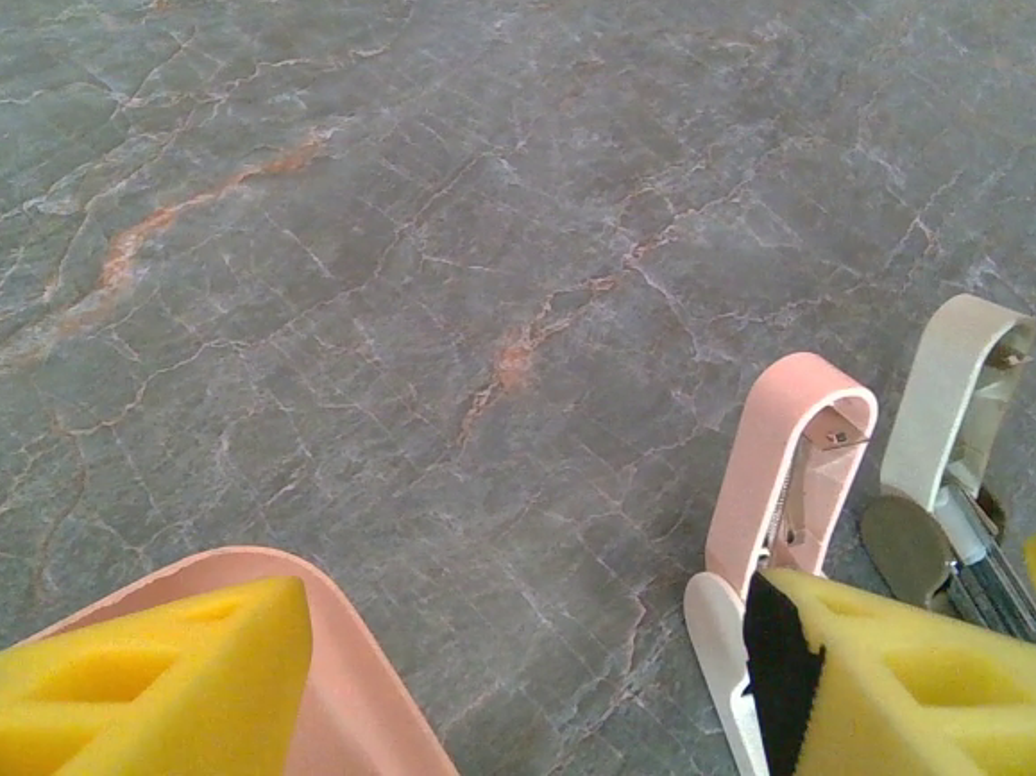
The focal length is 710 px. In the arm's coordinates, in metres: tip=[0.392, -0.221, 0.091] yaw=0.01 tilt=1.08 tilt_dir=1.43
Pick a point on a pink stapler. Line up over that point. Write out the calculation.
Pink stapler: at (786, 474)
Where the gripper would land: (435, 698)
Offset right in the image: about 0.060 m
Offset up in the image: about 0.035 m
Image right, in the arm's axes = (cos(yaw), sin(yaw)) = (cos(0.01), sin(0.01)) = (1.000, 0.010)
Image up, in the arm's axes = (-sin(yaw), cos(yaw)) = (-0.010, 1.000)
Move = offset right * image right + offset up * image up = 0.060 * (1.000, 0.010) + 0.035 * (-0.010, 1.000) = (0.060, 0.036) m
Goal = tip + move = (0.392, -0.221) + (0.060, 0.036) = (0.452, -0.185) m
Length of the move = sqrt(0.060^2 + 0.036^2) = 0.070 m
Already lined up (within 0.02 m)? 0.070 >= 0.02, so no
